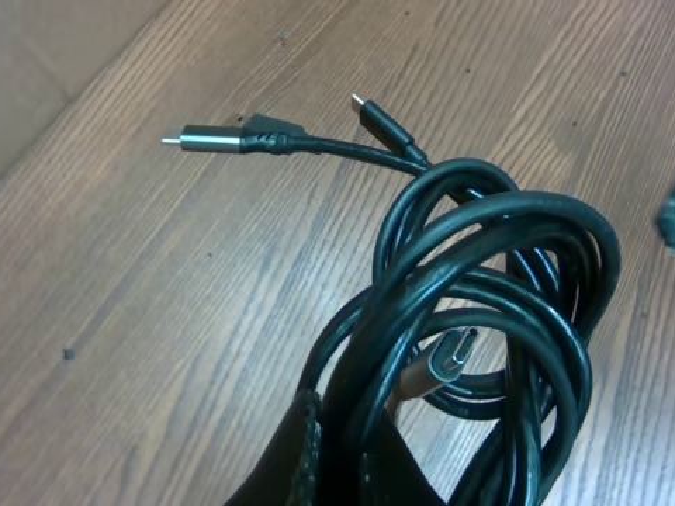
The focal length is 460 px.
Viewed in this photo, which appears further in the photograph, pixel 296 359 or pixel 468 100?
pixel 468 100

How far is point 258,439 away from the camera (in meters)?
0.346

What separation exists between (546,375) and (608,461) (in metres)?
0.293

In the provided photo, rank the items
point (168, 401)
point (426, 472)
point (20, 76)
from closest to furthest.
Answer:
point (426, 472)
point (168, 401)
point (20, 76)

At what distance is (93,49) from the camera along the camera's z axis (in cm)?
44.9

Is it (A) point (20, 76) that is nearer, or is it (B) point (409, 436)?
(B) point (409, 436)

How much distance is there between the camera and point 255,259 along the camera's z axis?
15.53 inches

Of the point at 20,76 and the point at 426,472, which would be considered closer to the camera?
the point at 426,472

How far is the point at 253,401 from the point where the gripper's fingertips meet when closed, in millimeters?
281

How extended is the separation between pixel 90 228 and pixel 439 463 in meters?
0.352

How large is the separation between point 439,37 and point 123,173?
0.343m

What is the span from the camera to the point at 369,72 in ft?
1.503

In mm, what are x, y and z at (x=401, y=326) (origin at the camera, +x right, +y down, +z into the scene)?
(13, 15, 94)

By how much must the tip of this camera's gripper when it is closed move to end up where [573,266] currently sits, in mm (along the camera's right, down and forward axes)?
(61, -30, 24)

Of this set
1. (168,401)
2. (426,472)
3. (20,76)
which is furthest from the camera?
(20,76)

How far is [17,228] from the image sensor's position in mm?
411

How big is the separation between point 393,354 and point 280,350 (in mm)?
289

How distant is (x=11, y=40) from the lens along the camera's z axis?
0.381 metres

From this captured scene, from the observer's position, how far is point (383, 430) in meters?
0.075

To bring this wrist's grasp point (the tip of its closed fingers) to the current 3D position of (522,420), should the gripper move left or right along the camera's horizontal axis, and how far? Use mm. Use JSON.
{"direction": "right", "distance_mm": 45}

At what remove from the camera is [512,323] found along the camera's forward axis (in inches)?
4.27

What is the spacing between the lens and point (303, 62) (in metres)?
0.464

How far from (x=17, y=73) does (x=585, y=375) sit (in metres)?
0.480

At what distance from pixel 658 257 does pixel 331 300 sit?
28.5 cm

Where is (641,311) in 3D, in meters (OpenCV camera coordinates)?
(0.252, 0.048, 0.371)

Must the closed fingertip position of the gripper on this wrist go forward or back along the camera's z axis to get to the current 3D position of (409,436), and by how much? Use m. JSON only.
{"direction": "forward", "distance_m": 0.249}

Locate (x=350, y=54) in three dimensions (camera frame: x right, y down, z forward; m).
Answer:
(0.014, -0.203, 0.466)
